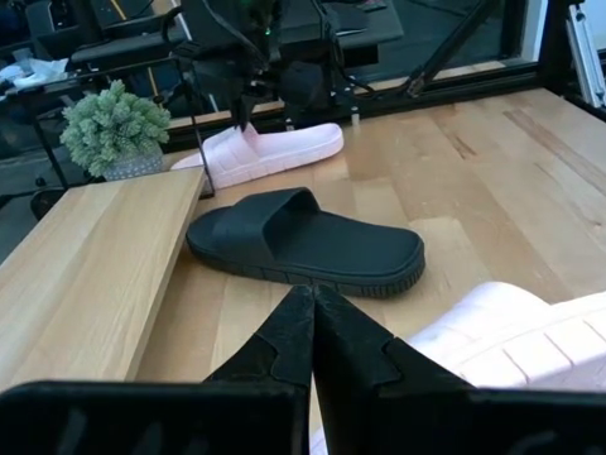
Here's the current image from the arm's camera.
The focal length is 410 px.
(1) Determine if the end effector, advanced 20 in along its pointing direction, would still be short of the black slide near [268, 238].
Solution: No.
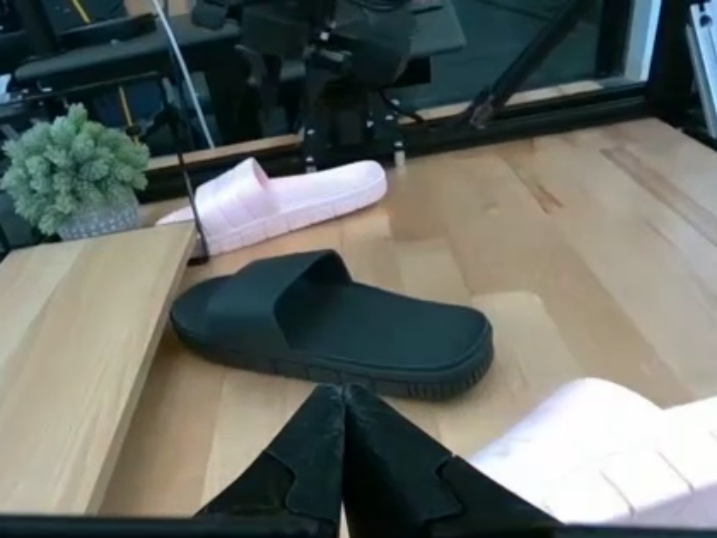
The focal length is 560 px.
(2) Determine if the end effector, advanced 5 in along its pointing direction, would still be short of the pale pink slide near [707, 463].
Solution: No.
